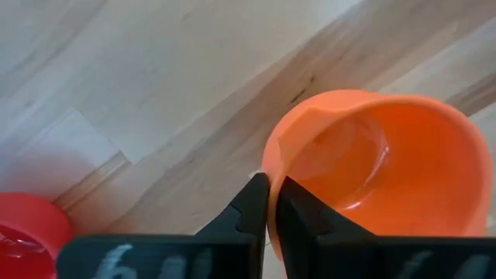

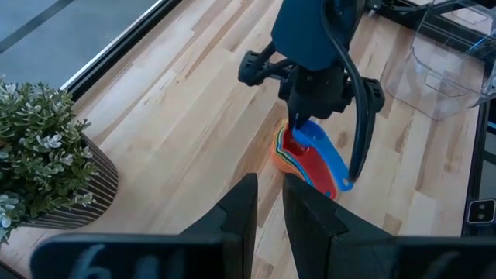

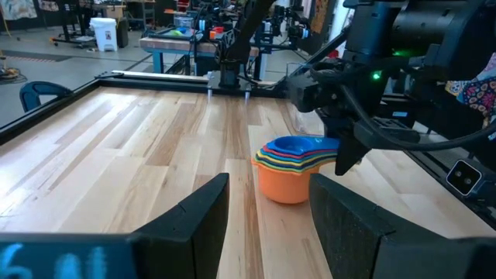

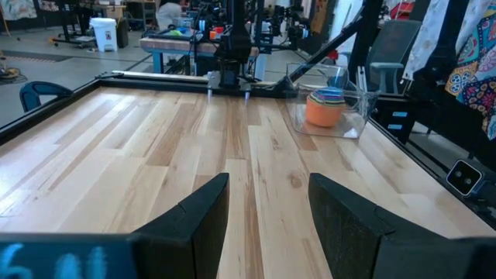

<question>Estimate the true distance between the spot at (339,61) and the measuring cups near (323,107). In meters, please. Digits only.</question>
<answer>0.312</answer>
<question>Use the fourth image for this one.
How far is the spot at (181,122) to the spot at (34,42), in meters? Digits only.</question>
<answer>5.807</answer>
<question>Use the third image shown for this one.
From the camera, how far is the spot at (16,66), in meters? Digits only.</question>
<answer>3.195</answer>
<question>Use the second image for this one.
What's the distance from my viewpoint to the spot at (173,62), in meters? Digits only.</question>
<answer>0.523</answer>
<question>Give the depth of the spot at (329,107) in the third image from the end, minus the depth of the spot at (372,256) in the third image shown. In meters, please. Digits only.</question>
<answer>0.203</answer>
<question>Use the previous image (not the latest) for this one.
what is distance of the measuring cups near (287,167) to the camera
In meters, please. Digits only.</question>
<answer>0.305</answer>
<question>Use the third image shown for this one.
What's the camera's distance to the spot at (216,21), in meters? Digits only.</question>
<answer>1.749</answer>
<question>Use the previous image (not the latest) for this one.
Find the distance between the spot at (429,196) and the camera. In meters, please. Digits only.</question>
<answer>0.389</answer>
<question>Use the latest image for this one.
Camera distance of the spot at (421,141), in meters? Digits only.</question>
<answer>2.744</answer>
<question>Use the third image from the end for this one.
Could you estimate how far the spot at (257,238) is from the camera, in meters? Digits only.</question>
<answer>0.403</answer>
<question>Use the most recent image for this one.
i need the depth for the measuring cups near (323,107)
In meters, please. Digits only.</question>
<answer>0.505</answer>
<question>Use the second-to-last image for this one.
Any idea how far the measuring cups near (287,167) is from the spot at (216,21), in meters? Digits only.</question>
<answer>1.710</answer>
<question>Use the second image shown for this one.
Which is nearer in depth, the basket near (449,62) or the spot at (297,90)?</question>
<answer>spot at (297,90)</answer>
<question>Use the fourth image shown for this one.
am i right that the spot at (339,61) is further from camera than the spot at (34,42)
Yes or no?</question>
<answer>no</answer>
